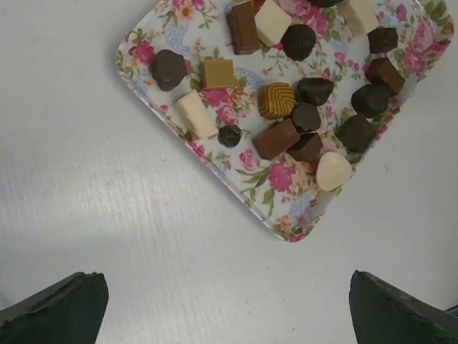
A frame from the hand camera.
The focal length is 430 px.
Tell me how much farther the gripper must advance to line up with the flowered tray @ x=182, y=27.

0.249 metres

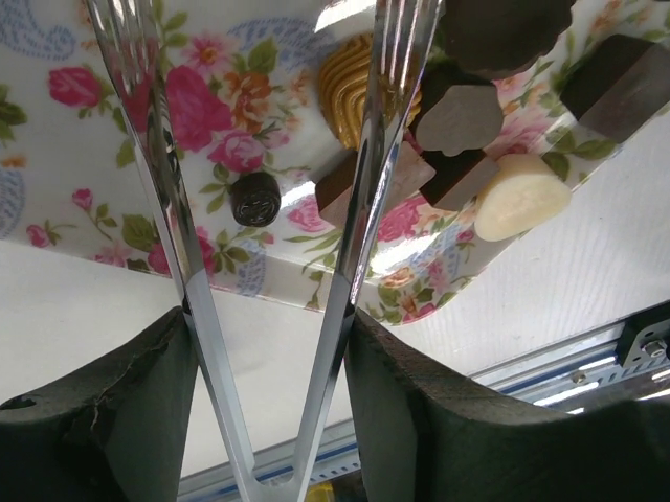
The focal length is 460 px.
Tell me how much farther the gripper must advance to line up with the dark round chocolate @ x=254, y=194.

0.031 metres

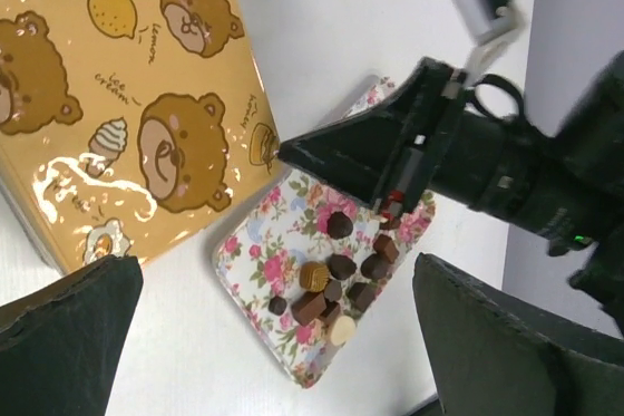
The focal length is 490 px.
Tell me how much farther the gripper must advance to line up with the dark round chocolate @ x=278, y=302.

0.142 metres

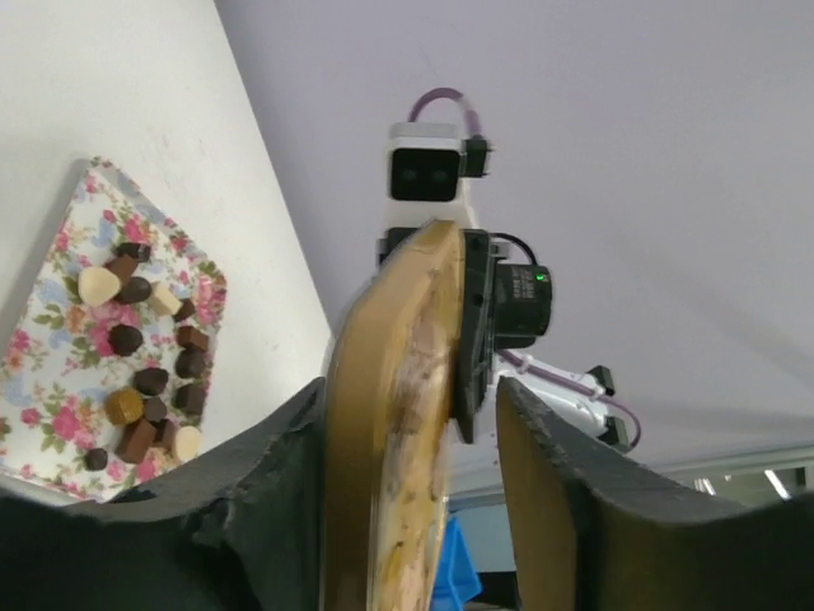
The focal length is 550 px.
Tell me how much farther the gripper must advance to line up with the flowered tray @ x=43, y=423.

0.114 metres

